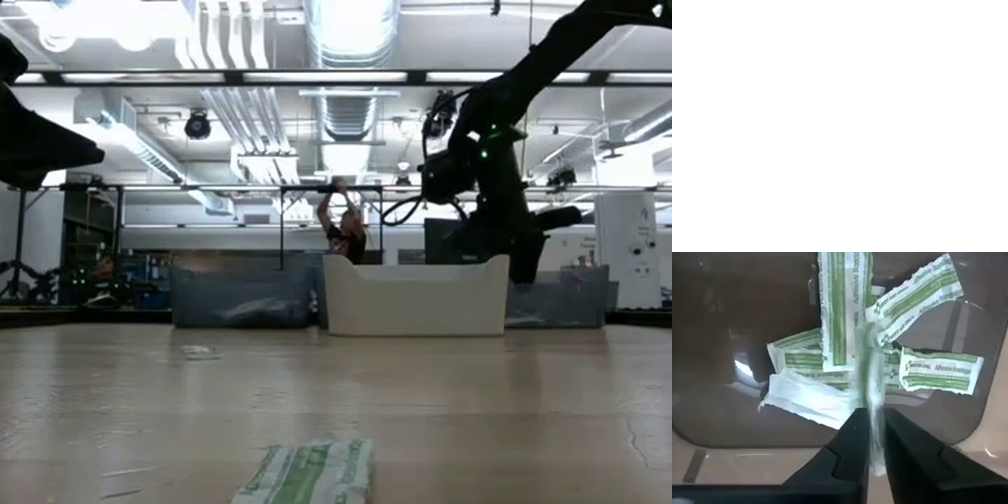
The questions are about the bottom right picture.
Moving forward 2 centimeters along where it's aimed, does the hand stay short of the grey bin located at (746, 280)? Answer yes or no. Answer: Yes.
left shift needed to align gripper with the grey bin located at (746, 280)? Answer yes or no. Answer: Yes.
